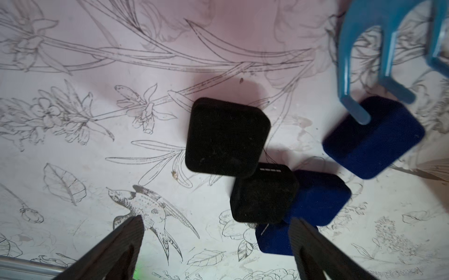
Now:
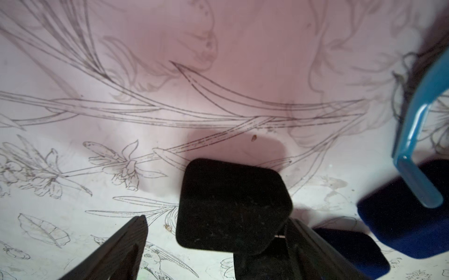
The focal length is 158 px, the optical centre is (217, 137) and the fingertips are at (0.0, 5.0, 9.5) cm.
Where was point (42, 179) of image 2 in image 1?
[75, 124]
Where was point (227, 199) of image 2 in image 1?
[224, 114]
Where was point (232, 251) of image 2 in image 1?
[229, 175]
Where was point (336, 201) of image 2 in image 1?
[306, 140]
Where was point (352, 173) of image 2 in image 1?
[313, 112]
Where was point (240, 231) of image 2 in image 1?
[234, 148]
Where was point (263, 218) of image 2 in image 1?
[250, 133]
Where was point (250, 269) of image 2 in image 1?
[244, 198]
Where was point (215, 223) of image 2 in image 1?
[216, 139]
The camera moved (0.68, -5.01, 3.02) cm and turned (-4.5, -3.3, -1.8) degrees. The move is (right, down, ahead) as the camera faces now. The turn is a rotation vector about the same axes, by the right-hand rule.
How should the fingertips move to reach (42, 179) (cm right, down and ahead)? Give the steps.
Match in image 1: (75, 124)
Lens distortion: small
Corrected for the turn = (75, 124) rotated by (4.5, 3.3, 1.8) degrees = (90, 108)
Shift in y = 108 − 179 = -71 px
Pixels from centre = 108 − 137 = -29 px
Depth = (focal length × move down − pixels from centre × move ahead) ÷ shift = (158 × (-5.01) − (-29) × 3.02) ÷ (-71) = (-791.58 − (-87.58)) ÷ (-71) = -704 ÷ (-71) = 9.9 cm
Right of the camera = (x − centre x) × depth ÷ focal length = (42 − 217) × 9.9 ÷ 158 = -11.0 cm
Down from the camera = (y − centre y) × depth ÷ focal length = (179 − 137) × 9.9 ÷ 158 = 2.6 cm
From the fingertips = (right, down, depth) − fingertips = (-11.0, 2.6, 9.9) − (0.0, 5.0, 9.5) = (-11.0, -2.4, 0.4) cm
Between the fingers? no
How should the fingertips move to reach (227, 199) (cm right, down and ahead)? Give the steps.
Match in image 1: (224, 114)
Lens distortion: small
Corrected for the turn = (224, 114) rotated by (4.5, 3.3, 1.8) degrees = (234, 101)
Shift in y = 101 − 199 = -98 px
Pixels from centre = 101 − 137 = -36 px
Depth = (focal length × move down − pixels from centre × move ahead) ÷ shift = (158 × (-5.01) − (-36) × 3.02) ÷ (-98) = (-791.58 − (-108.72)) ÷ (-98) = -682.86 ÷ (-98) = 7.0 cm
Right of the camera = (x − centre x) × depth ÷ focal length = (227 − 217) × 7.0 ÷ 158 = 0.4 cm
Down from the camera = (y − centre y) × depth ÷ focal length = (199 − 137) × 7.0 ÷ 158 = 2.7 cm
From the fingertips = (right, down, depth) − fingertips = (0.4, 2.7, 7.0) − (0.0, 5.0, 9.5) = (0.4, -2.3, -2.5) cm
Between the fingers? no
